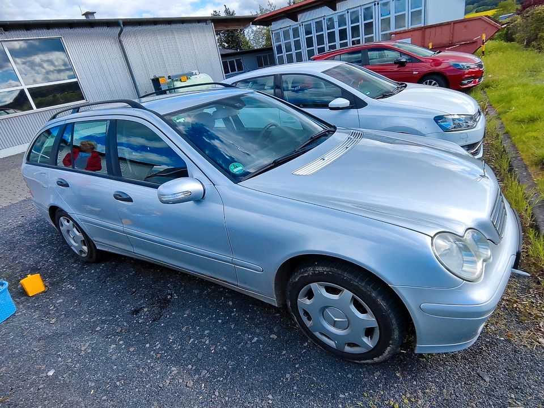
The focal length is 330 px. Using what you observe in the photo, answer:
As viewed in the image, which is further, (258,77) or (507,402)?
(258,77)

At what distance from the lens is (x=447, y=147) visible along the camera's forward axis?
2695mm

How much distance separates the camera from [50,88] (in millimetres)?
10359

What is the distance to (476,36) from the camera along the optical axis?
11.5 m

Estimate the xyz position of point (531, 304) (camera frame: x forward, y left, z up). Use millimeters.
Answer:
(2178, -1706, -660)

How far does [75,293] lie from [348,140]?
286 cm

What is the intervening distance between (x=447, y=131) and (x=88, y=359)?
164 inches

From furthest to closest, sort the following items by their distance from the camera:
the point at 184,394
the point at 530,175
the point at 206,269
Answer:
the point at 530,175, the point at 206,269, the point at 184,394

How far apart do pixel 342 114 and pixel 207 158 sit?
2.74m

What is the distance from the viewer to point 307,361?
6.75 feet

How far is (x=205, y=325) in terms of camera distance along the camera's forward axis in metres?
2.47

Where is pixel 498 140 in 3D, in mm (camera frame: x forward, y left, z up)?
(4656, -3186, 895)

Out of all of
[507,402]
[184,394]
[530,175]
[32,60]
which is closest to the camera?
[507,402]

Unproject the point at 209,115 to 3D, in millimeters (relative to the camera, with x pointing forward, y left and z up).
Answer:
(2578, 482, 689)

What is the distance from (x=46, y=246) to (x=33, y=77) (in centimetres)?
842

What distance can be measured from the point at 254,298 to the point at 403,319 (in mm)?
1235

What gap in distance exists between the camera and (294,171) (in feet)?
7.14

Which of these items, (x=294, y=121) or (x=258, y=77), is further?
(x=258, y=77)

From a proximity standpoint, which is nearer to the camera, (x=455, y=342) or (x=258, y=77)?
(x=455, y=342)

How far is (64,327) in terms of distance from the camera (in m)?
2.69

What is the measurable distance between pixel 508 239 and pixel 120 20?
13776 millimetres

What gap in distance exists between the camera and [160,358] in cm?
225

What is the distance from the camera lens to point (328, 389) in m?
1.87
